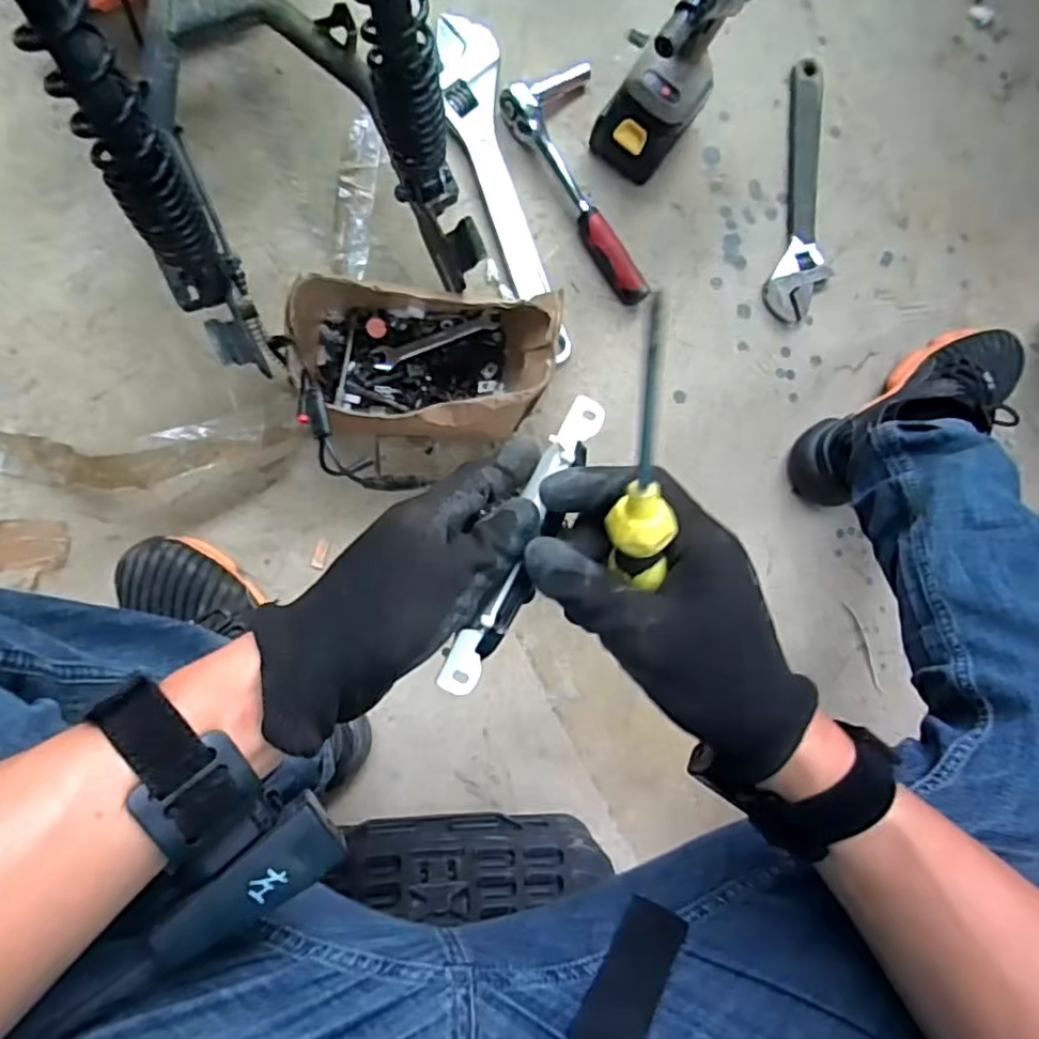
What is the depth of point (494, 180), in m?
0.664
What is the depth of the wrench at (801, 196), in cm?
73.3
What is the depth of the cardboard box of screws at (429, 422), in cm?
62.1
